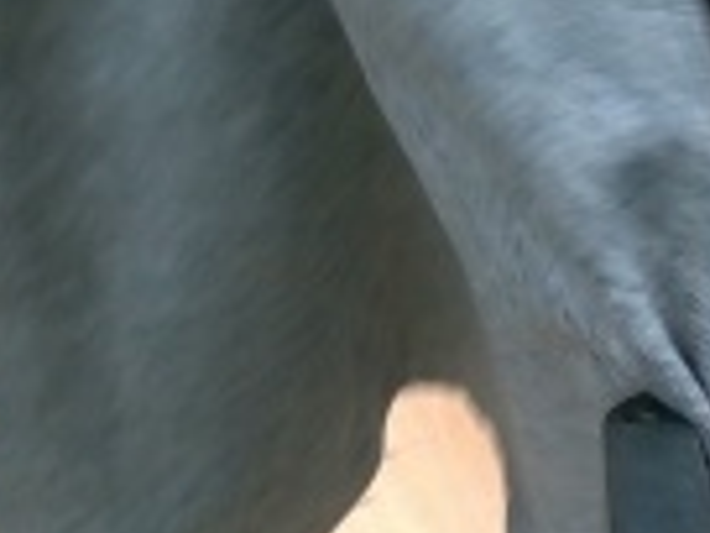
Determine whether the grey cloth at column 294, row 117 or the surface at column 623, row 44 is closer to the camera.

the surface at column 623, row 44

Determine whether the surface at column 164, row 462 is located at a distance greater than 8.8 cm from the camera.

yes

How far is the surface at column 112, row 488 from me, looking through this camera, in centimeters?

17.2 cm

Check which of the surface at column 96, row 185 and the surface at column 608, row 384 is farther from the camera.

the surface at column 96, row 185

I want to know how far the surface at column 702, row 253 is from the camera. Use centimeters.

9.6 cm

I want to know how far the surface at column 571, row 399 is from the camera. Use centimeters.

11.4 cm

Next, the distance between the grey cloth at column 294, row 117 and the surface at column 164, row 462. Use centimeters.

5.6 cm

